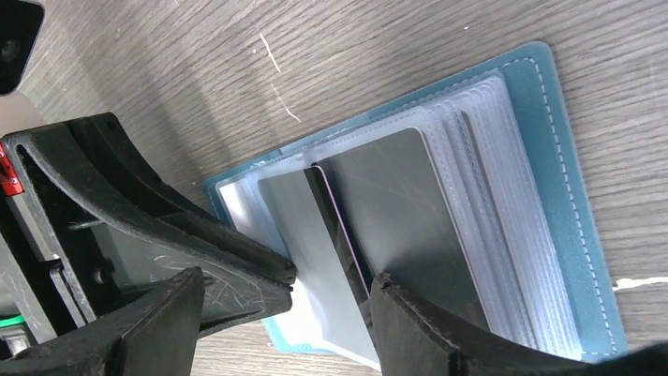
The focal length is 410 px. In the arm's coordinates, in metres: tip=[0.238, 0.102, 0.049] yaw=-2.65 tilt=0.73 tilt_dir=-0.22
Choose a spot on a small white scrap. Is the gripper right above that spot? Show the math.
Small white scrap: pixel (625, 283)
Spot straight below the gripper: (320, 253)
Offset right in the image ≈ 0.101 m
Offset up in the image ≈ 0.011 m, ignoring height (the point only appears below the landing spot because of the viewpoint)
Image right, in the arm's axes = (cos(yaw), sin(yaw)) = (cos(-2.65), sin(-2.65)) = (-0.882, -0.472)
Image up, in the arm's axes = (-sin(yaw), cos(yaw)) = (0.472, -0.882)
Move = offset right × image right + offset up × image up = 0.101 × (-0.882, -0.472) + 0.011 × (0.472, -0.882) = (-0.084, -0.057) m
Target = tip + move = (0.238, 0.102) + (-0.084, -0.057) = (0.154, 0.045) m
Distance to move = √((-0.084)² + (-0.057)²) = 0.102 m
Lined up (within 0.02 m)? 0.102 ≥ 0.02, so no
